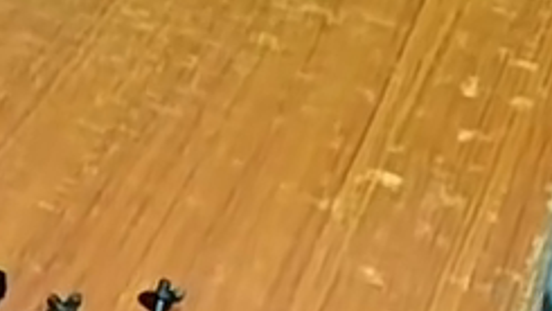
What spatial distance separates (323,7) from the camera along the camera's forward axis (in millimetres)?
612

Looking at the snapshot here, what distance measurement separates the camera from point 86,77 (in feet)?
1.843

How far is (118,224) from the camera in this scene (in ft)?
1.665

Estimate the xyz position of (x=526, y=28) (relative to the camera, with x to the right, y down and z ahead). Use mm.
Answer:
(118, -61, 617)

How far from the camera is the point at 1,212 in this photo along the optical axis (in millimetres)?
504

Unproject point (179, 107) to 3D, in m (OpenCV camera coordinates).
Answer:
(-0.042, -0.021, 0.558)

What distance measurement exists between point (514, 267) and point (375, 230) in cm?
5.6

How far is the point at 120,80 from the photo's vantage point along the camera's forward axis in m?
0.563

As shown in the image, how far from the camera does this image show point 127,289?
1.587 ft

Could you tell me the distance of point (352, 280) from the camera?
50.1cm

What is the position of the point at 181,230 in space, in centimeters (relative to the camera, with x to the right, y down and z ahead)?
(-3.8, 3.0, 50.6)

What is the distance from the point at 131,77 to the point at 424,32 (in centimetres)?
14.1

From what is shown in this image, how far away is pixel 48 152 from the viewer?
20.75 inches

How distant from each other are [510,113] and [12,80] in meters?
0.220

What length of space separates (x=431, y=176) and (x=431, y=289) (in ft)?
0.193

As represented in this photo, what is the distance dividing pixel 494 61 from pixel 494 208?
9.0cm

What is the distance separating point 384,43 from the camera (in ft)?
1.965

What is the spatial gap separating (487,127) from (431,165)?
3.7 centimetres
